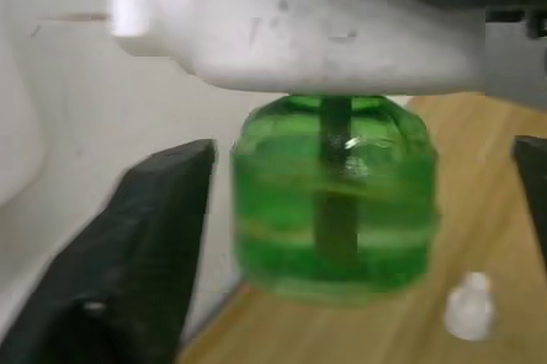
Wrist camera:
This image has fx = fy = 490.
small white cap in view: Yes.
green liquid bottle (x, y): (335, 194)
